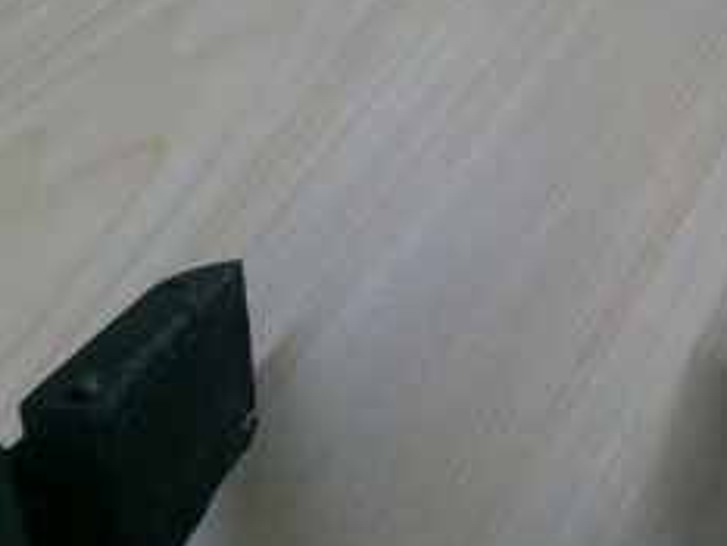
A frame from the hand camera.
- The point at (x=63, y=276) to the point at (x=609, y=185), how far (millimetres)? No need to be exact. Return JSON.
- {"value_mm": 97}
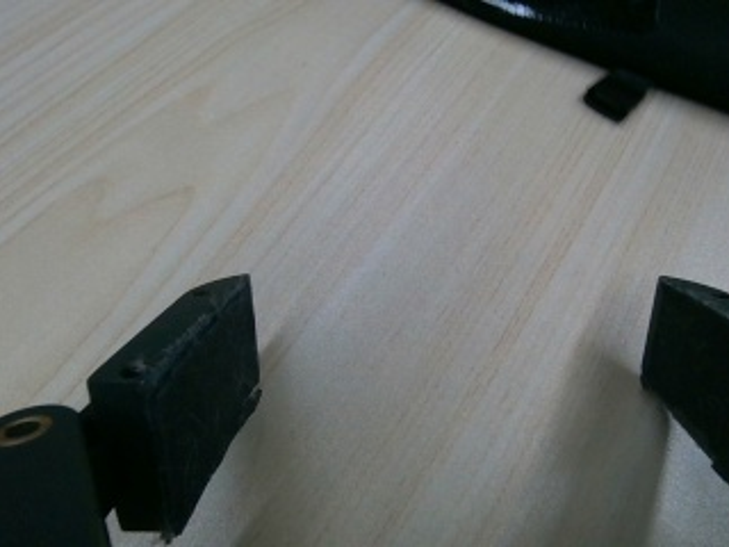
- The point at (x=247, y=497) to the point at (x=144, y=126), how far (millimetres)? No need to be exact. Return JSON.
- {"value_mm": 103}
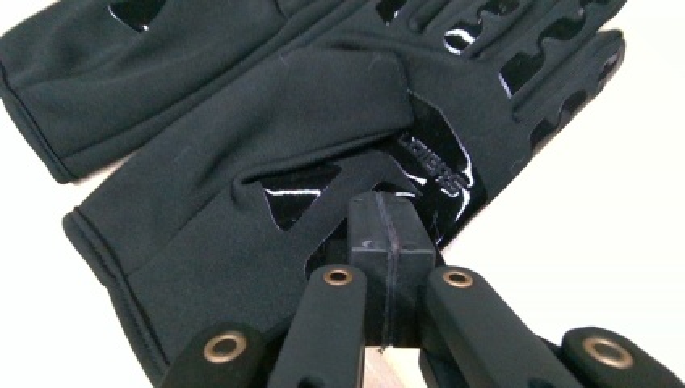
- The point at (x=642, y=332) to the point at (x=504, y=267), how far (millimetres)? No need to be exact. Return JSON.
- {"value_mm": 43}
